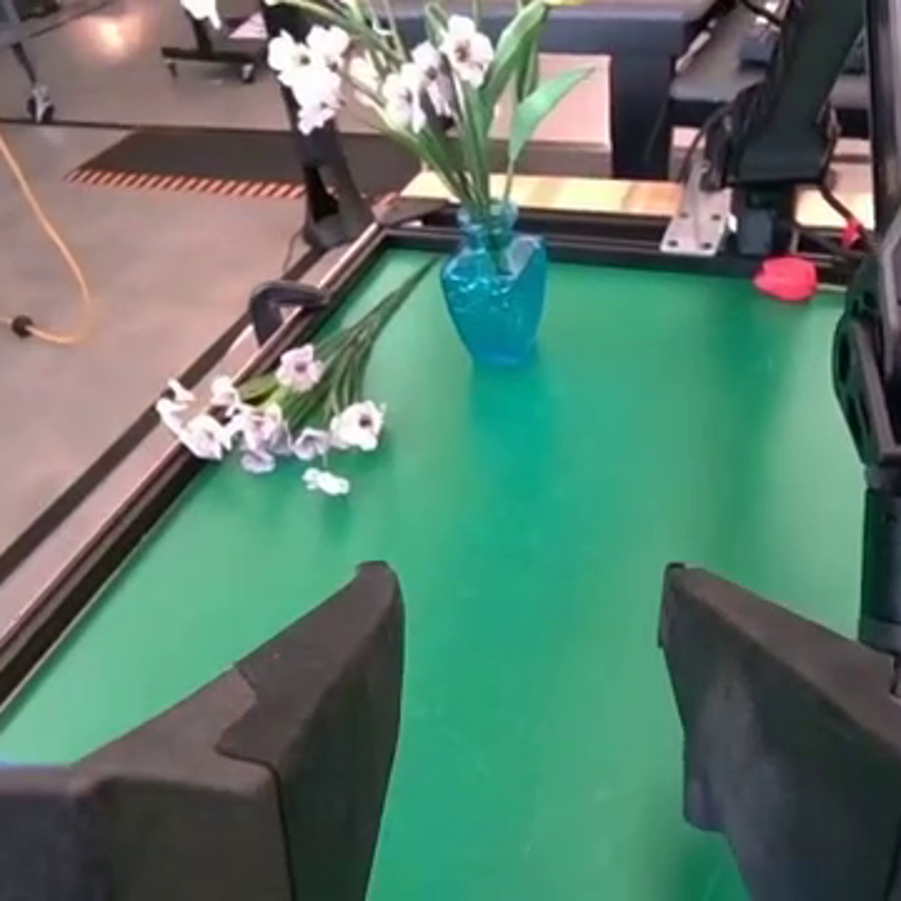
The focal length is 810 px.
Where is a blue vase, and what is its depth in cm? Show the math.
Pixel: (496, 271)
Edges: (494, 208), (494, 364)
Size in pixels = 364 − 208 = 156 px
Physical size ≈ 12.5 cm
Depth = focal length × physical size / size in pixels = 810 × 12.5 / 156 = 64.9 cm
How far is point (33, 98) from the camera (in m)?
3.825
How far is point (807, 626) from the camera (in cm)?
8.4
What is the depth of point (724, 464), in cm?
55.1
